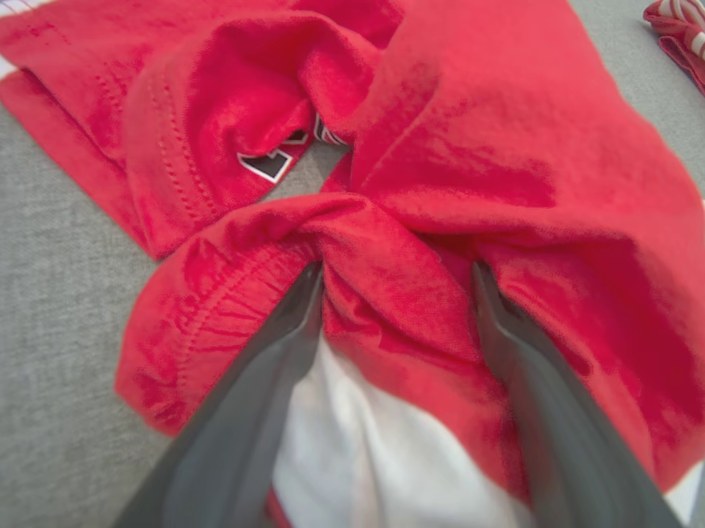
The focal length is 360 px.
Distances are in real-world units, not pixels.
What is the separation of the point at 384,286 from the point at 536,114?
0.168ft

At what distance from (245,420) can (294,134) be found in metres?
0.088

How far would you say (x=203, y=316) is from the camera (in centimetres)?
9.0

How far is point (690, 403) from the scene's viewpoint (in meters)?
0.067

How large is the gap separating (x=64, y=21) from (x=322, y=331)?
0.128m

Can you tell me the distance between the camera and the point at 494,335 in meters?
0.077

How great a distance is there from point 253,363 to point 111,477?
46 mm

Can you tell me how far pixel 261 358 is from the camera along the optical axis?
74mm

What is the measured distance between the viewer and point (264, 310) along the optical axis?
0.310 feet

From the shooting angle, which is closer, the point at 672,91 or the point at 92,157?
the point at 92,157

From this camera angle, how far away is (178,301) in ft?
0.293

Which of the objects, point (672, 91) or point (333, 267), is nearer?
point (333, 267)

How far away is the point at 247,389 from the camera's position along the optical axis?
69 millimetres

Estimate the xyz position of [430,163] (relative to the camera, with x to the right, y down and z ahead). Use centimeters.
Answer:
(1.8, -2.4, 8.0)

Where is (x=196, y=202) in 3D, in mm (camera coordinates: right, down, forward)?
(-40, -17, 97)

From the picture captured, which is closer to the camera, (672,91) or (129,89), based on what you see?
(129,89)

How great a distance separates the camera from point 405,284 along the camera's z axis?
8.7 cm

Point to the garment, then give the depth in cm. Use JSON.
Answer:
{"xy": [507, 146], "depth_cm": 7.2}
